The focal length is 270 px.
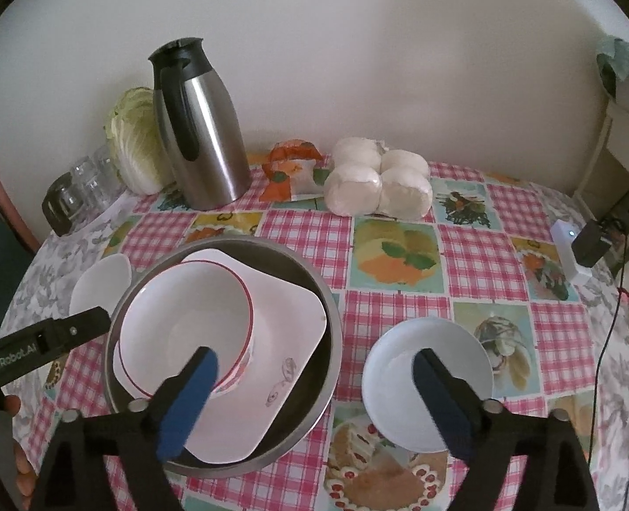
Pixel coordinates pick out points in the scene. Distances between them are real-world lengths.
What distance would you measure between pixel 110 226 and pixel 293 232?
38.6cm

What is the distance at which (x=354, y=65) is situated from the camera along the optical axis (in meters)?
0.388

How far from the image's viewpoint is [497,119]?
0.392 meters

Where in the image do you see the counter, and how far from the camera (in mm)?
(395, 312), 280 mm

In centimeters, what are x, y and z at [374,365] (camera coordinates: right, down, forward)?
(4.9, 8.8, 20.2)

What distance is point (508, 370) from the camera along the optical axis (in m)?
0.220

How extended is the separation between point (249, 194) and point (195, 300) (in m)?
0.255

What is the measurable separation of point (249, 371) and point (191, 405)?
146mm

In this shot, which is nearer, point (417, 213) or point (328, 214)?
point (417, 213)

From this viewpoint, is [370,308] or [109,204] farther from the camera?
[109,204]

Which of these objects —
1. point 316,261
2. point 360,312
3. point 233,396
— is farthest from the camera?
point 316,261

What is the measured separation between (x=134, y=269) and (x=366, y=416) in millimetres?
369

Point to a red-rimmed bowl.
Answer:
[189, 312]

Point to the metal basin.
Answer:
(329,316)

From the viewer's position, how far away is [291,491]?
6.64 inches

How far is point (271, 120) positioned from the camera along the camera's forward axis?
49.0 centimetres

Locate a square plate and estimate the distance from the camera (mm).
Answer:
(290,316), 226 mm

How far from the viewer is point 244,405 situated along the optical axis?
184 millimetres

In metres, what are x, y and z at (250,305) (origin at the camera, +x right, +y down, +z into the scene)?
(-0.045, 0.034, 0.181)

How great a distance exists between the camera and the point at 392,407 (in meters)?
0.192

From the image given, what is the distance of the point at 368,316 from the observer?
11.01 inches

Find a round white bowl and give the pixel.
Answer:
(391,381)
